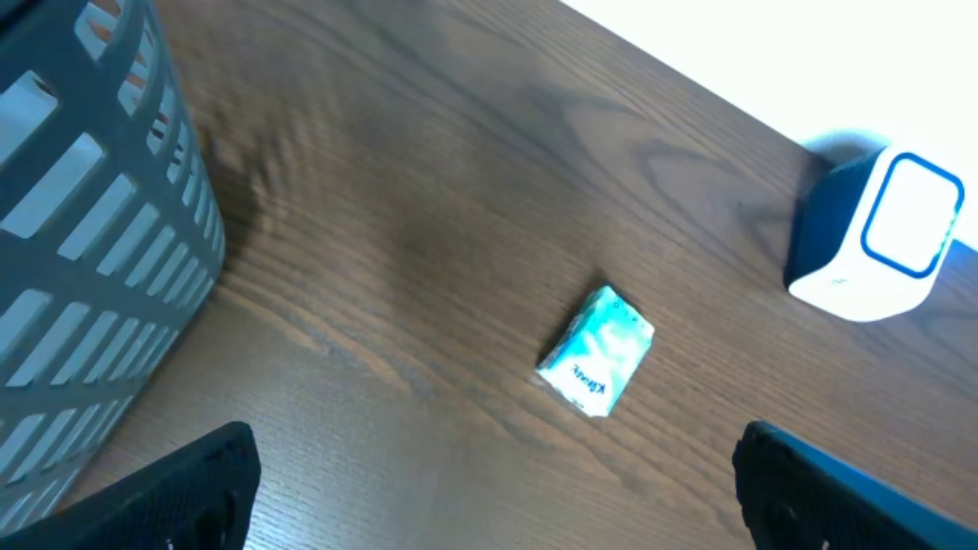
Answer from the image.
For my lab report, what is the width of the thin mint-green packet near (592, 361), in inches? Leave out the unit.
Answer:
2.1
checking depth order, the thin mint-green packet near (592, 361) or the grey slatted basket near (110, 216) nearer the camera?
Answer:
grey slatted basket
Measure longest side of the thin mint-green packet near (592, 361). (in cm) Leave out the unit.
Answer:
7.7
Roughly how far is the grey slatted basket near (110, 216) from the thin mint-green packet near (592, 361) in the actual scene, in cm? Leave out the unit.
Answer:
26.6
